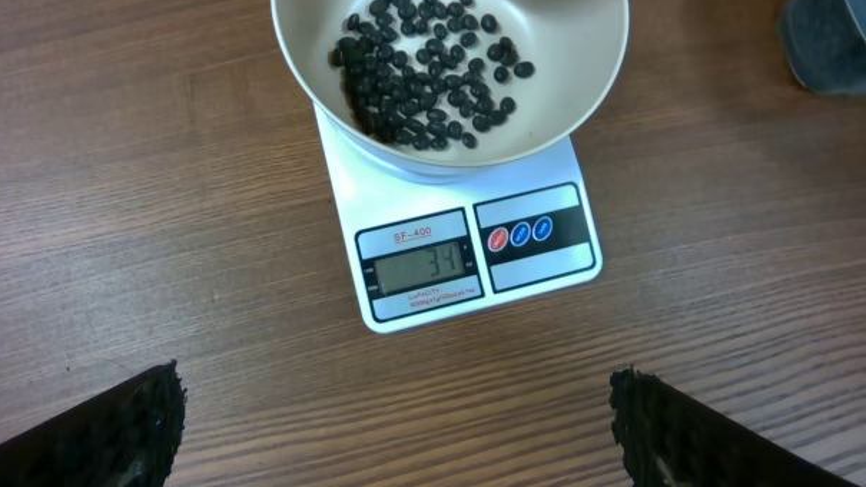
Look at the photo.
(1) In gripper-forward terms, how far away is the white bowl near (558, 9) from the tips? I need it in centimetres.
Solution: Around 21.8 centimetres.
(2) What's the distance from the claw tips to the scale near (463, 245)? I need it in centimetres.
Solution: Around 18.8 centimetres.
(3) Left/right offset of the white bowl near (558, 9) with respect to the end effector? I need it in centimetres.
Solution: 8.5 centimetres to the right.
(4) State the up/down offset of the white bowl near (558, 9) from the gripper's pointing line in the gripper frame. I need it in centimetres.
Solution: 6.9 centimetres up.
